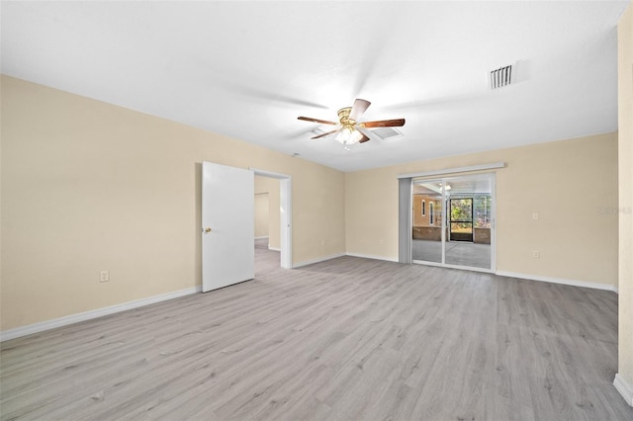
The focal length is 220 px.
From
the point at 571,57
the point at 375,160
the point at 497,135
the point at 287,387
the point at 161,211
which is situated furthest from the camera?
the point at 375,160

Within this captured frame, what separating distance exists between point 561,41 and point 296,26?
201 cm

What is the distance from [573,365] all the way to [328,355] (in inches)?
77.9

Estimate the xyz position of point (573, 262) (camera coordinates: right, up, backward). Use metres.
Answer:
(4.43, -0.90, -3.81)

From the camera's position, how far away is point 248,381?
1.61 metres

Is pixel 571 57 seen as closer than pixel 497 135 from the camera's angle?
Yes

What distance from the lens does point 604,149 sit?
11.8 ft

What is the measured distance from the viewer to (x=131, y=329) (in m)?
2.34

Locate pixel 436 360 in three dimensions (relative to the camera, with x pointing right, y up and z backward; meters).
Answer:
(1.01, -1.26, -1.86)

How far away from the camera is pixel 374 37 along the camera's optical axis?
165cm

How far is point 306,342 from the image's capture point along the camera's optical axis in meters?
2.12

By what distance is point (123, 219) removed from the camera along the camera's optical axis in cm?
279

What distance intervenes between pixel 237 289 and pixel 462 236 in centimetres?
1005

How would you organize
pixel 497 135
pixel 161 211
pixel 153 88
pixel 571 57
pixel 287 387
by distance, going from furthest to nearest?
pixel 497 135 → pixel 161 211 → pixel 153 88 → pixel 571 57 → pixel 287 387

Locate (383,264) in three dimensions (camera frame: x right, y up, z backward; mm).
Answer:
(1637, -1322, -5422)

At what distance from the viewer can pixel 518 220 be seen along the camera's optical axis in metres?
4.25

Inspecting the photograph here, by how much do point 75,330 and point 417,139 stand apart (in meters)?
5.22

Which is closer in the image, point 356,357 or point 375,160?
point 356,357

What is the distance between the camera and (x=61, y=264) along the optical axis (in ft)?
7.87

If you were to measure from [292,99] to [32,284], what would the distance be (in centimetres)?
332

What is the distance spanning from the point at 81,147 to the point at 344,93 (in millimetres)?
3041

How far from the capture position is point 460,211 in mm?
9688
